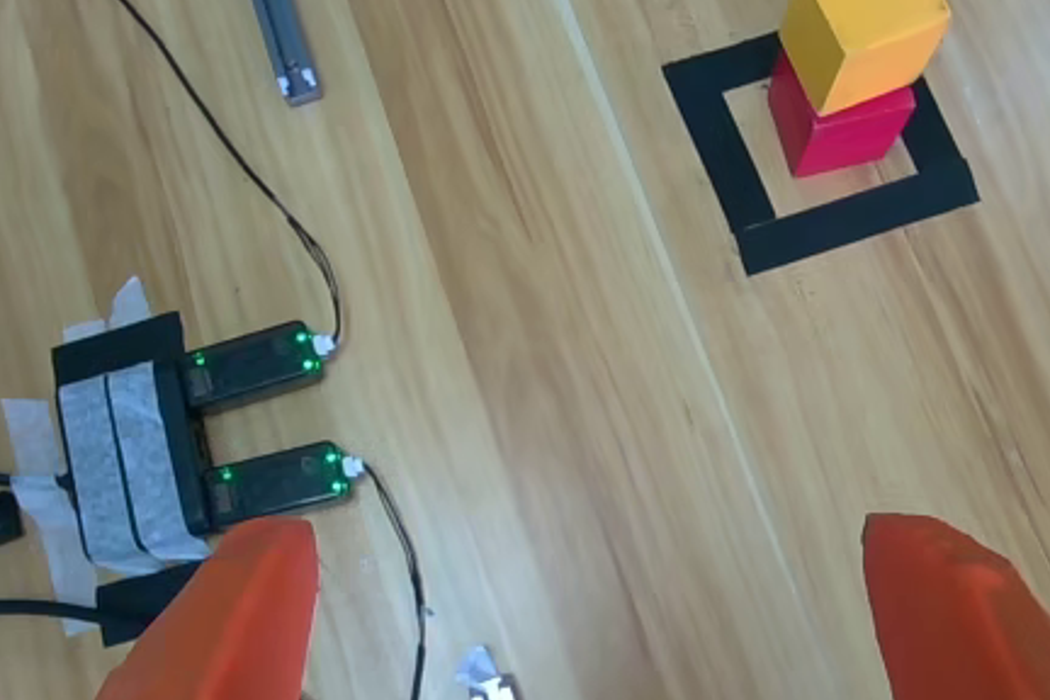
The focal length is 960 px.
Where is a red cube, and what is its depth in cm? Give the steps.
Pixel: (849, 137)
Edges: (771, 109), (892, 142)
Size in the image = √((892 − 771)² + (142 − 109)²) = 125 px
Real size ≈ 5.0 cm
Distance = focal length × real size ÷ size in the image = 960 × 5.0 ÷ 125 = 38.4 cm
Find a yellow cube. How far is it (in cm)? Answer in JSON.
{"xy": [871, 13], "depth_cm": 31.9}
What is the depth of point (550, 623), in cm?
37.0
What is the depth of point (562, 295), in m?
0.39
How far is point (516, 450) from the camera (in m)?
0.38
